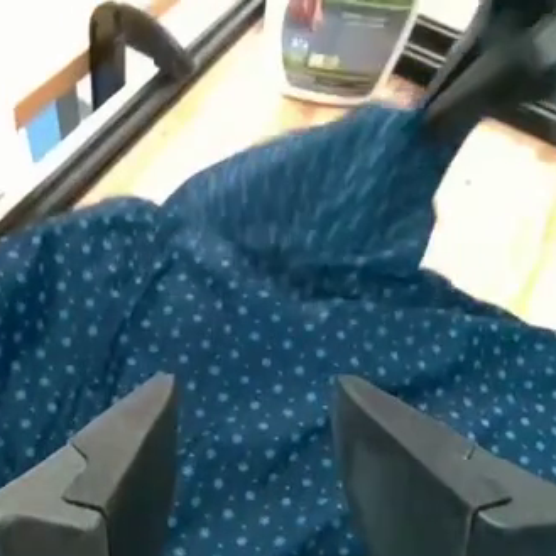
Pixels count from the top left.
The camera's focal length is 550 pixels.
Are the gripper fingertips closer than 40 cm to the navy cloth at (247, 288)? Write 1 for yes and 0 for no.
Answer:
1
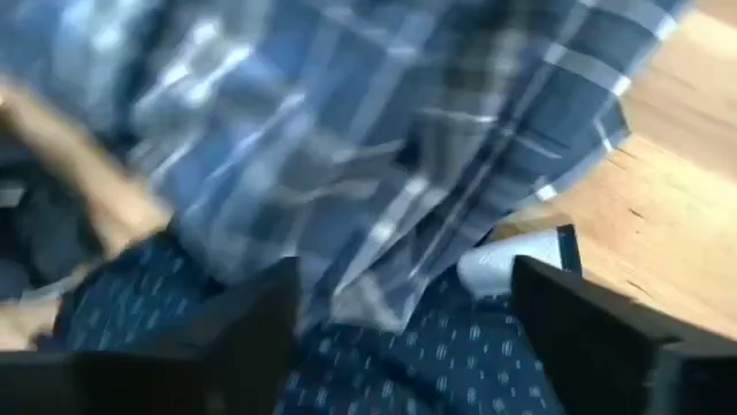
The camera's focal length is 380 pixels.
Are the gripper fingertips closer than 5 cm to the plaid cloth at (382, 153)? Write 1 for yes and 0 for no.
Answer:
0
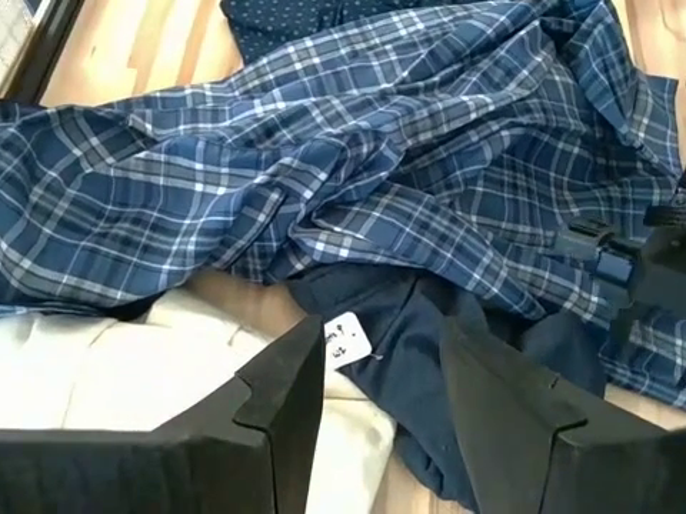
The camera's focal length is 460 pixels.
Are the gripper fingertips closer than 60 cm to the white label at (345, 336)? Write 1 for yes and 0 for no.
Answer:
1
